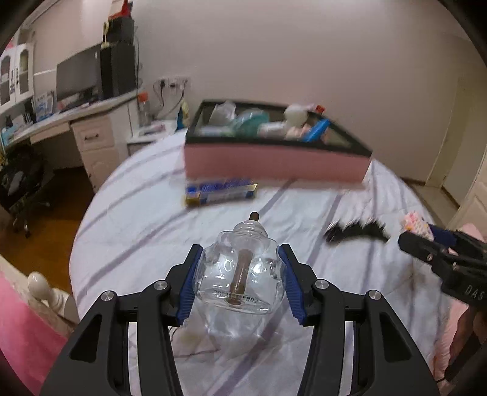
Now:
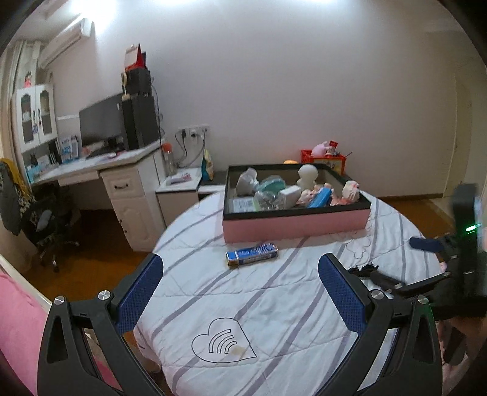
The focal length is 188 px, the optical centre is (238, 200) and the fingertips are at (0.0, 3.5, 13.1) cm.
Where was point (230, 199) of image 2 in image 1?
[199, 128]
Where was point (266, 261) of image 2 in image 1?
[238, 201]
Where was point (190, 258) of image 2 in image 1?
[138, 195]
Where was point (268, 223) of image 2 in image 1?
[244, 153]
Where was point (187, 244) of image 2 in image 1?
[138, 178]
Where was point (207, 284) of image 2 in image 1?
[154, 228]
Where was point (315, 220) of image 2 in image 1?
[305, 159]
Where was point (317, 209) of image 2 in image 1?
[308, 144]
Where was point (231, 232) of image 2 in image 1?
[195, 161]
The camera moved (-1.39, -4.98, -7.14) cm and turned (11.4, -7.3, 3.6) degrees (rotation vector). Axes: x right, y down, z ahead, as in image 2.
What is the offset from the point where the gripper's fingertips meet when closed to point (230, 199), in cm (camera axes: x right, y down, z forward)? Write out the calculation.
In image 1: (199, 128)
Lens distortion: too large to triangulate
Estimated depth ≈ 37.1 cm
Right of the camera = (x - centre x) · depth / focal length = (230 - 238) · 37.1 / 188 = -1.6 cm
Down from the camera = (y - centre y) · depth / focal length = (199 - 200) · 37.1 / 188 = -0.2 cm
From the fingertips = (right, down, depth) - fingertips = (-1.6, -0.2, 37.1) - (0.0, 3.5, 13.1) = (-1.6, -3.7, 24.0) cm
If I closed now, would that point be between the fingertips? no
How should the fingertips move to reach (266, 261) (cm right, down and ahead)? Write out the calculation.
In image 1: (238, 201)
Lens distortion: too large to triangulate
Estimated depth ≈ 26.7 cm
Right of the camera ≈ 4.1 cm
Down from the camera ≈ 9.0 cm
From the fingertips = (right, down, depth) - fingertips = (4.1, 9.0, 26.7) - (0.0, 3.5, 13.1) = (4.1, 5.5, 13.6) cm
If I closed now, would that point be between the fingertips? no
